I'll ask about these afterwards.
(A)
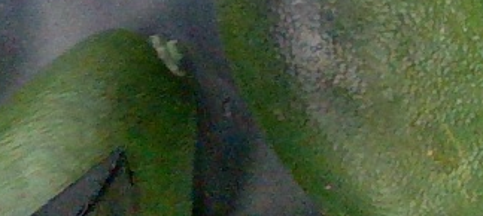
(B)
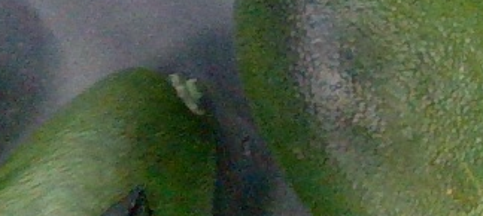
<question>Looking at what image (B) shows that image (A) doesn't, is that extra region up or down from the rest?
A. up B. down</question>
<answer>A</answer>
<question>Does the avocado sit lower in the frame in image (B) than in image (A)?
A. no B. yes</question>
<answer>B</answer>
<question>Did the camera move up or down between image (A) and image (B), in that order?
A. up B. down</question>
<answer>A</answer>
